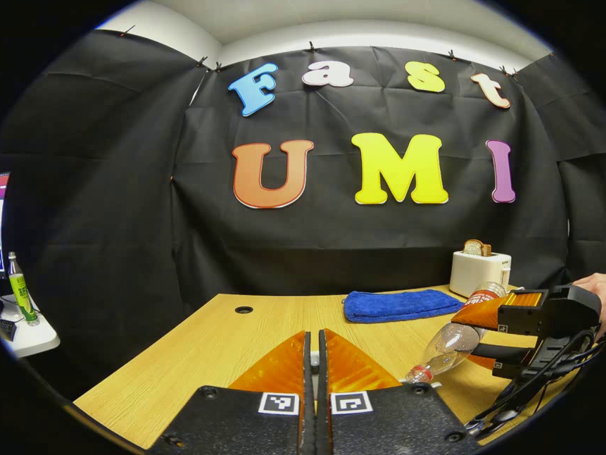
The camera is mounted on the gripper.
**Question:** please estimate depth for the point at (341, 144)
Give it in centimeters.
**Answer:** Roughly 75.2 cm

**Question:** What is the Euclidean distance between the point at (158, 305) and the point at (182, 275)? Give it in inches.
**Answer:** Roughly 7.0 in

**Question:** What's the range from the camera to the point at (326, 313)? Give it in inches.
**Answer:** Roughly 23.0 in

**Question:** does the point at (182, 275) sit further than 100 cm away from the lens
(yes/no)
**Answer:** No

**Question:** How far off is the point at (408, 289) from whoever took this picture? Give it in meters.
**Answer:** Roughly 0.723 m

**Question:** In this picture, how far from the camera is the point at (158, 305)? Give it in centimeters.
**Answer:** Roughly 67.1 cm

